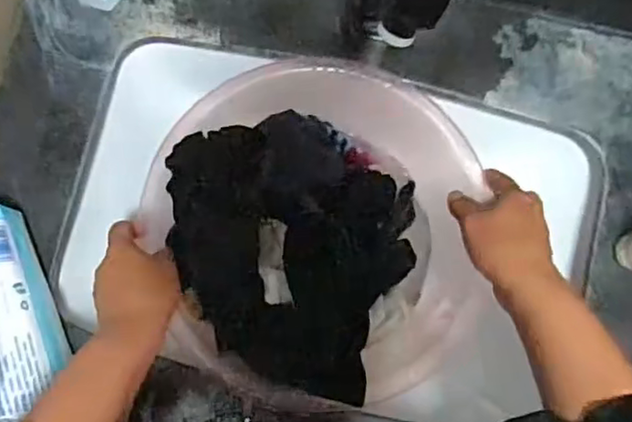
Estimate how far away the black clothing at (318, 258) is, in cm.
60.2
